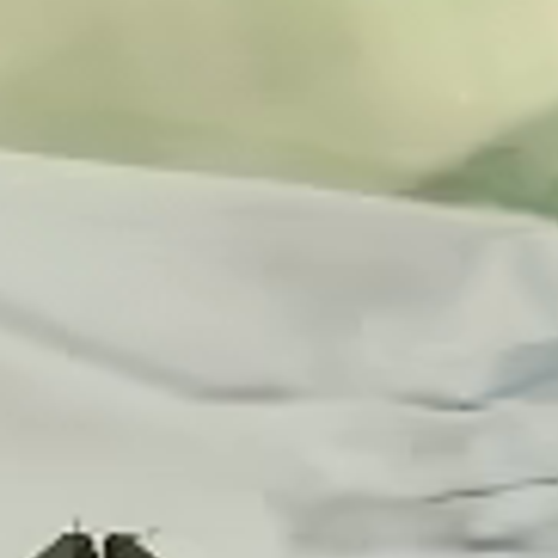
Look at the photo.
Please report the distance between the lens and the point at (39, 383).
15.1 in
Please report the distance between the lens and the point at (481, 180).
18.4 in
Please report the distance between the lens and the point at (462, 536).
18.6 in
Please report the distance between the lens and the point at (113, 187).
15.5 in
